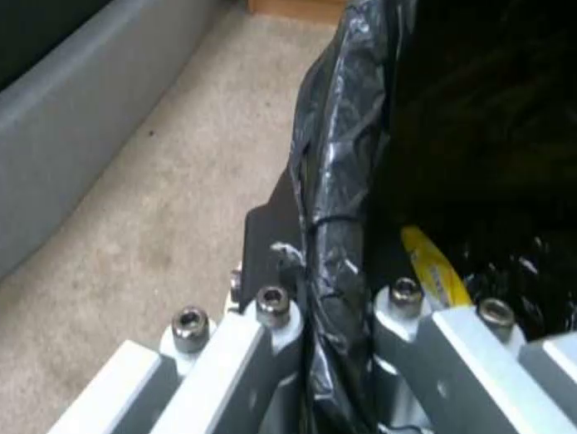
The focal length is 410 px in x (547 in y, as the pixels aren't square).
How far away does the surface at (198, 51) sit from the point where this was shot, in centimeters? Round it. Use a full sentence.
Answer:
The surface at (198, 51) lies at roughly 92 cm from the camera.
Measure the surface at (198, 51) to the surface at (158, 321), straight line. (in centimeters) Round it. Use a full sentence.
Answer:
The actual distance between the surface at (198, 51) and the surface at (158, 321) is close to 56 cm.
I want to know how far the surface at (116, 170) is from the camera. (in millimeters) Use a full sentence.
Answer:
The surface at (116, 170) sits 686 mm from the camera.
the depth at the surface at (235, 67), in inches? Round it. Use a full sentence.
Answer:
From the viewpoint of this photo, the surface at (235, 67) is 35 in away.
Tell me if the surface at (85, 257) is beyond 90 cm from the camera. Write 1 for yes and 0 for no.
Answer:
0
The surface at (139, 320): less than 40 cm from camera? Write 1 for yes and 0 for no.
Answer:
0
